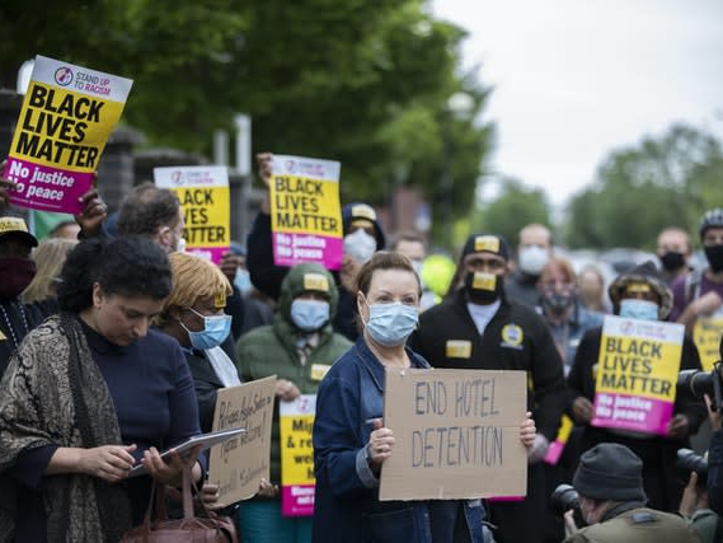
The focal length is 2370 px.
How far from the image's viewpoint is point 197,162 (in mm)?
26040

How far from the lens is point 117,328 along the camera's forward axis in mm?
8411

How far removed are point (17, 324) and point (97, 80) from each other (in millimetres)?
1881

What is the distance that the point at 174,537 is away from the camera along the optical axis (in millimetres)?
8208

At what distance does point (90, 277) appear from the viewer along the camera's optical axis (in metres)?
8.54

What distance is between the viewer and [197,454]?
865 centimetres

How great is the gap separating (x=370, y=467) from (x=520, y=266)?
42.6 ft

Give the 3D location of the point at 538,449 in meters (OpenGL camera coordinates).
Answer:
(1.04, -1.05, -13.97)

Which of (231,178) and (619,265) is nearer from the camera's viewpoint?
(231,178)

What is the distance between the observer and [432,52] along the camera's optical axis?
42.5 meters

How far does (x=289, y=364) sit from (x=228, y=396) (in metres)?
3.45

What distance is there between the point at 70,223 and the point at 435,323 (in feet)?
11.6

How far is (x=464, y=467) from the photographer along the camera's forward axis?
9.58m

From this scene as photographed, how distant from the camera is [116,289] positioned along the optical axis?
8.38m

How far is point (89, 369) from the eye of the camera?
833 cm

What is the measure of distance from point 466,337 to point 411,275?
4.14m

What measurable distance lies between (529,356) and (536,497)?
33.7 inches

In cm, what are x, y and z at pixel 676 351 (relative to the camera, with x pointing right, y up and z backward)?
(204, -52, -1535)

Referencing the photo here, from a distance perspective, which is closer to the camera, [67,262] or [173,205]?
[67,262]

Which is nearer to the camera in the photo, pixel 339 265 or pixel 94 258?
pixel 94 258

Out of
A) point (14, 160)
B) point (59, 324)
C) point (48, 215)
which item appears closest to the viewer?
point (59, 324)

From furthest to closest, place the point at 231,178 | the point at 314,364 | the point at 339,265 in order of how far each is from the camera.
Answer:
1. the point at 231,178
2. the point at 339,265
3. the point at 314,364

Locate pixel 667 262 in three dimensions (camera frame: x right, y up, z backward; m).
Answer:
(2.83, 0.08, -21.90)
